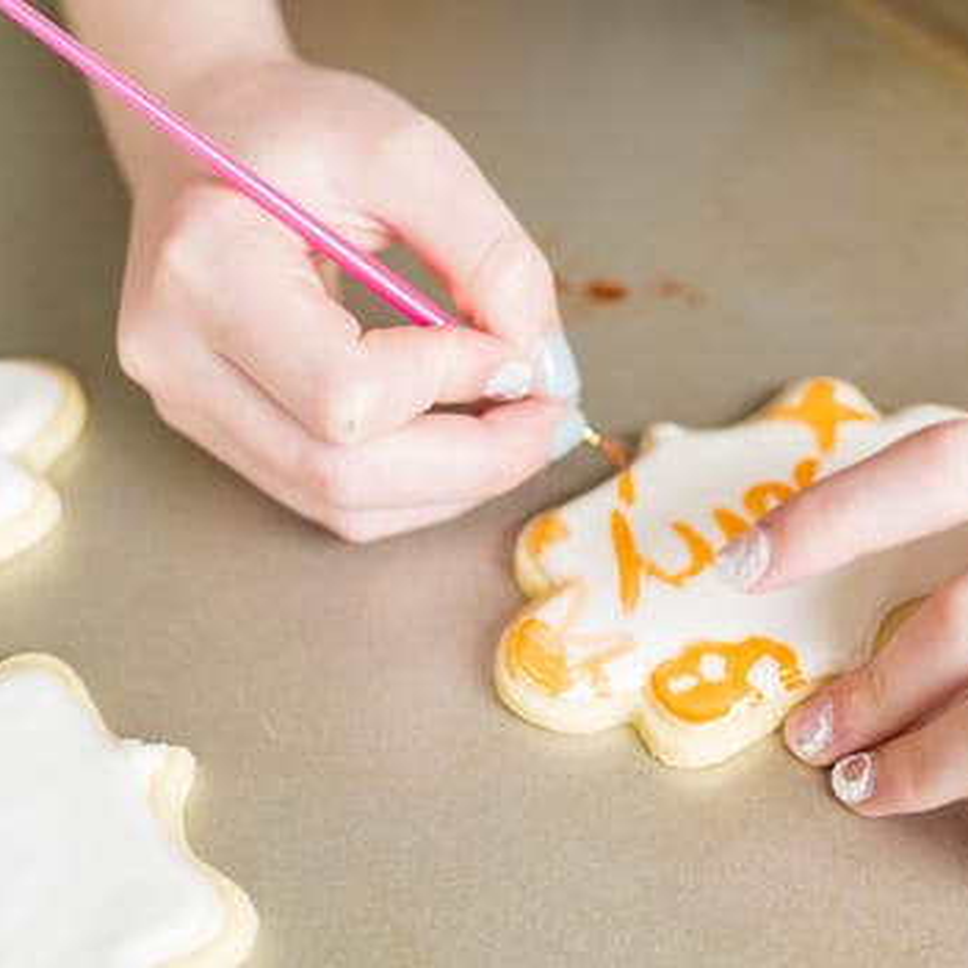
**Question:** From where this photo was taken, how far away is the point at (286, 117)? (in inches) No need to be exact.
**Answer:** ~15 in

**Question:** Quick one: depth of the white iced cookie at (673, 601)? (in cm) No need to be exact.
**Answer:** ~38 cm

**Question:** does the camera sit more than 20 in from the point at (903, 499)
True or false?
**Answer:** false

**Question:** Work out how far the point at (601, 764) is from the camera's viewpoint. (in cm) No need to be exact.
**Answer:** ~37 cm

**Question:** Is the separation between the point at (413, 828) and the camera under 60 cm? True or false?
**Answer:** true

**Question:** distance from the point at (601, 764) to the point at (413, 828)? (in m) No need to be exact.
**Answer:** ~0.03 m

